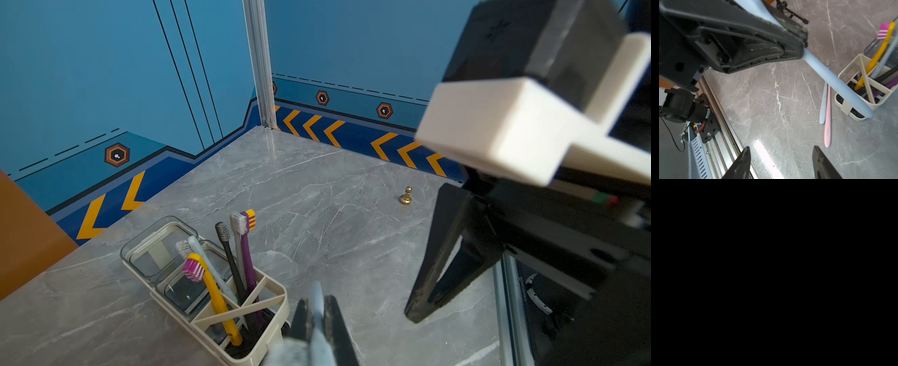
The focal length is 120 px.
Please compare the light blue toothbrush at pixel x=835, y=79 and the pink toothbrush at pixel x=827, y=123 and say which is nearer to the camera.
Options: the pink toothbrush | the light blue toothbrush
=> the light blue toothbrush
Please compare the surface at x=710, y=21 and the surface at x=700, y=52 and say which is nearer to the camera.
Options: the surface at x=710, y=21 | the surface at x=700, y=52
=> the surface at x=710, y=21
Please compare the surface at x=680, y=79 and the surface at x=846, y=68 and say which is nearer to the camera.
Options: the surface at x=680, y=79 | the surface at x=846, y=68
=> the surface at x=680, y=79
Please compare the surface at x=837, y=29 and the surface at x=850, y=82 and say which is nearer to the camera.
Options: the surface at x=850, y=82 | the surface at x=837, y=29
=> the surface at x=850, y=82
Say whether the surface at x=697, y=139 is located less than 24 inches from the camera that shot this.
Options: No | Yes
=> Yes
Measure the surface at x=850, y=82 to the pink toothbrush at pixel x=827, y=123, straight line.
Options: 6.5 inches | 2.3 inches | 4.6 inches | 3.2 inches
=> 4.6 inches
